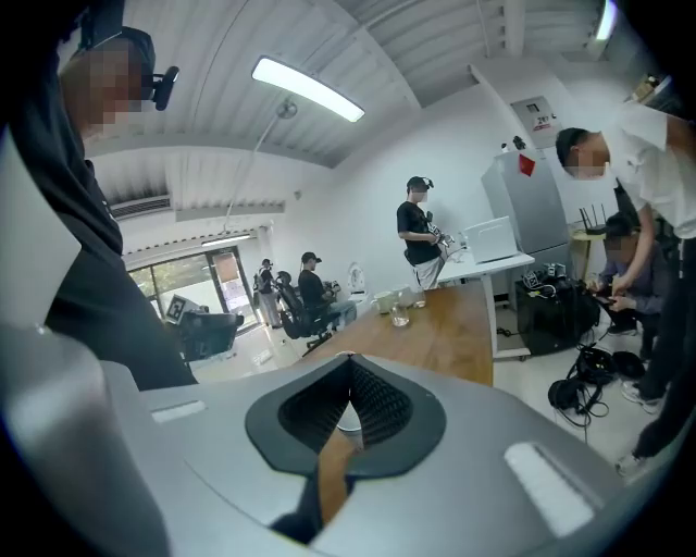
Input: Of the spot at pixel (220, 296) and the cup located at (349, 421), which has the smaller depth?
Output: Out of the spot at pixel (220, 296) and the cup located at (349, 421), closest to the camera is the cup located at (349, 421).
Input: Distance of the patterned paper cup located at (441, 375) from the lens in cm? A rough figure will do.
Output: I don't see any patterned paper cup in this image.
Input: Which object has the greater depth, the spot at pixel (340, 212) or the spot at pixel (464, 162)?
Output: Of the spot at pixel (340, 212) and the spot at pixel (464, 162), the one with the larger depth is the spot at pixel (340, 212).
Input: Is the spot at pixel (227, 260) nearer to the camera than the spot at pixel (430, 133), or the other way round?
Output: Between the spot at pixel (430, 133) and the spot at pixel (227, 260), the one more in the foreground is the spot at pixel (430, 133).
